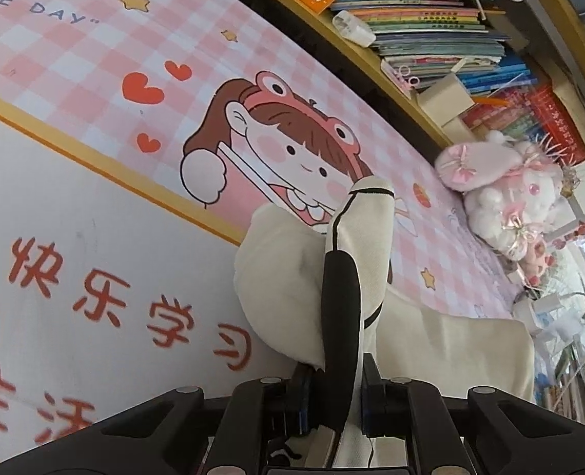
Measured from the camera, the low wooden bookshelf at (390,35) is 500mm away.
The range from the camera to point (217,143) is 265mm.
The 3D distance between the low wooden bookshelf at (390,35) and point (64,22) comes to 443mm.
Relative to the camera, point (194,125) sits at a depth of 258mm.
